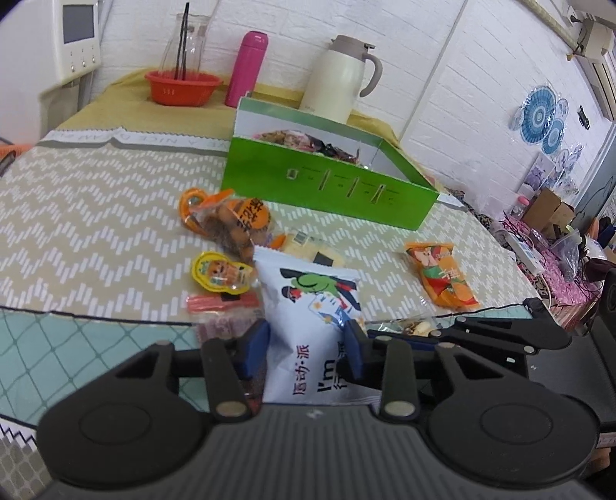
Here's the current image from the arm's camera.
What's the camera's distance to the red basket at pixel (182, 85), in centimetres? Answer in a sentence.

Looking through the camera, the red basket at pixel (182, 85) is about 44.8 cm away.

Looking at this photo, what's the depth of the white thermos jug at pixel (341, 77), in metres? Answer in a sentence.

From the viewpoint of this photo, the white thermos jug at pixel (341, 77) is 0.588 m away.

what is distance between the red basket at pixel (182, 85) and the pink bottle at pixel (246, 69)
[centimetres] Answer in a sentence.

The straight-line distance between the red basket at pixel (182, 85) and the pink bottle at pixel (246, 69) is 16.6 cm.

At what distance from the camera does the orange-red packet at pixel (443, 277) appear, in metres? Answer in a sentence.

The distance between the lens and the orange-red packet at pixel (443, 277) is 0.291 m.

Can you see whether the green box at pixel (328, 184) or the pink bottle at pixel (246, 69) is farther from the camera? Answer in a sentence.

Depth comparison of the green box at pixel (328, 184) and the pink bottle at pixel (246, 69): the farther is the pink bottle.

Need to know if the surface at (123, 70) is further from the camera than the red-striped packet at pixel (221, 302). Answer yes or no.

Yes.

